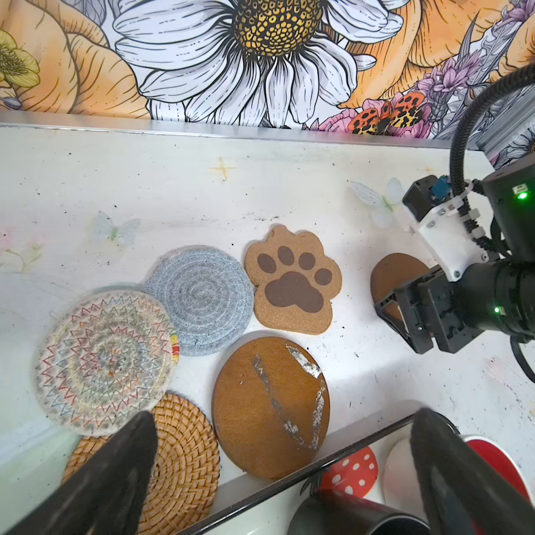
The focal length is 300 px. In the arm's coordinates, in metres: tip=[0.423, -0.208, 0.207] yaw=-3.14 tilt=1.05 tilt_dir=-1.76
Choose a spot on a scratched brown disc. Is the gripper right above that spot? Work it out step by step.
Scratched brown disc: at (272, 407)
Spot straight below the gripper: (209, 446)
Offset right in the picture ≈ 0.051 m
Offset up in the picture ≈ 0.029 m
Picture right, in the arm's axes = (cos(yaw), sin(yaw)) = (cos(-3.14), sin(-3.14)) = (-1.000, -0.002)
Picture up, in the arm's axes = (-sin(yaw), cos(yaw)) = (0.002, -1.000)
Move = offset right * picture right + offset up * picture up = 0.051 * (-1.000, -0.002) + 0.029 * (0.002, -1.000) = (-0.051, -0.029) m
New position = tip + move = (0.423, -0.208) + (-0.051, -0.029) = (0.372, -0.237) m
Distance to move = sqrt((-0.051)^2 + (-0.029)^2) = 0.059 m
Lined up (within 0.02 m)? 0.059 >= 0.02, so no
